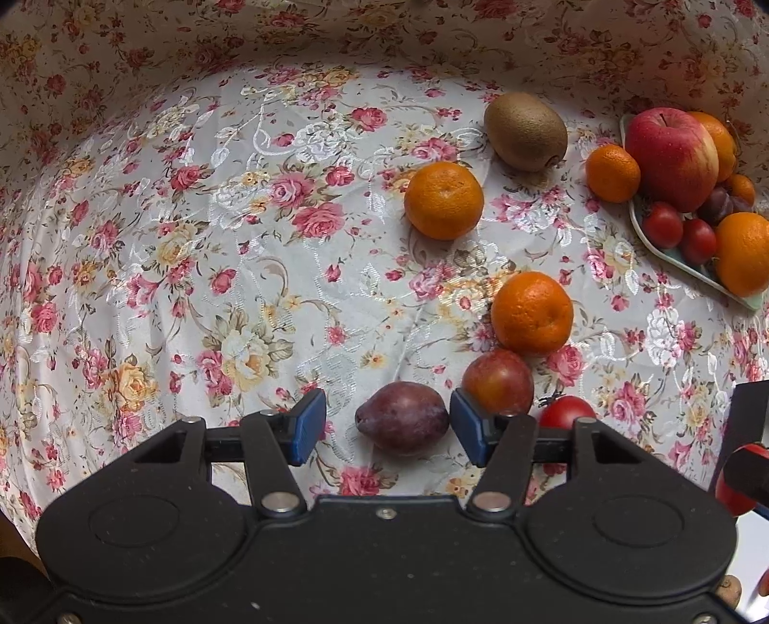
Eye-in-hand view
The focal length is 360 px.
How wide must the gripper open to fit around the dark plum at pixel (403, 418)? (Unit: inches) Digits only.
1.5

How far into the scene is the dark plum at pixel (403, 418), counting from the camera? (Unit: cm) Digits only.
15.1

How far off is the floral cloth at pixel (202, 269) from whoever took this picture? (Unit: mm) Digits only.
193

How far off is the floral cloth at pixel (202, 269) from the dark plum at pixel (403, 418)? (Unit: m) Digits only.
0.144

